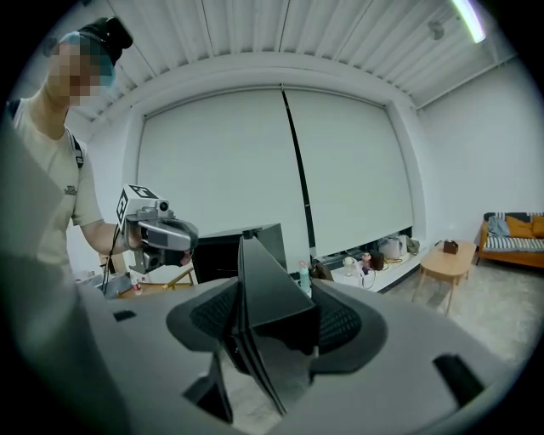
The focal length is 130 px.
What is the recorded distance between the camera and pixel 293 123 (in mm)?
1180

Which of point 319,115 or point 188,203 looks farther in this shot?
point 319,115

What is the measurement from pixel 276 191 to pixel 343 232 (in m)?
0.811

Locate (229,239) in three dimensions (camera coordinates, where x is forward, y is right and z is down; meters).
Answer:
(0.494, -0.182, 0.086)

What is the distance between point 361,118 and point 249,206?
190.9 centimetres

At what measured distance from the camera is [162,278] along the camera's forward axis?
101.5 cm

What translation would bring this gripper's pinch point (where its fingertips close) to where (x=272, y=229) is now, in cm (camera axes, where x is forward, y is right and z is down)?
(53.5, -0.3, 0.8)

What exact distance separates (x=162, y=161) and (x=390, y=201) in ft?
9.015

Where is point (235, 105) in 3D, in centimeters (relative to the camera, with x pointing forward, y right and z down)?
(111.8, -42.5, -123.5)

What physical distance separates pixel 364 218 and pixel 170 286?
1847 mm

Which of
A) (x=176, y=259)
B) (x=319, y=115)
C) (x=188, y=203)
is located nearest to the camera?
(x=176, y=259)

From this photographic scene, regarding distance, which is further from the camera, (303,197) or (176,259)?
(303,197)

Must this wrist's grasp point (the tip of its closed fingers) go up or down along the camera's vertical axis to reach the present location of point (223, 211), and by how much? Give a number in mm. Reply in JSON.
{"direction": "up", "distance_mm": 113}

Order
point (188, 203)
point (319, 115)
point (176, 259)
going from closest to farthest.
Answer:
point (176, 259) < point (188, 203) < point (319, 115)

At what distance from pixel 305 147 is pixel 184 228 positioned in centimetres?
132.5

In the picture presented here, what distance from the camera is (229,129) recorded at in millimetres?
1119

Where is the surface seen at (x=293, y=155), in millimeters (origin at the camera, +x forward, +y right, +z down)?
(1201, 191, -617)

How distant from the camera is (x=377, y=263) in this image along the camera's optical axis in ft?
3.492

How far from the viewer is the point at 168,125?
3.383 ft

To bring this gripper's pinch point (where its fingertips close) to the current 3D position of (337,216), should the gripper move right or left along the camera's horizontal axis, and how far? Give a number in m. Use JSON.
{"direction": "right", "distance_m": 0.644}

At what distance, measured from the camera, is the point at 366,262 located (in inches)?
44.82

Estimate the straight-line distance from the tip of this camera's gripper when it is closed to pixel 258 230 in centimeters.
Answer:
38.5

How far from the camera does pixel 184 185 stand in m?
1.080

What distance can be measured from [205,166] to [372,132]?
2.139m

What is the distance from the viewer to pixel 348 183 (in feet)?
4.108

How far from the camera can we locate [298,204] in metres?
1.216

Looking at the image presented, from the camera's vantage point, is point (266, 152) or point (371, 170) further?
point (371, 170)
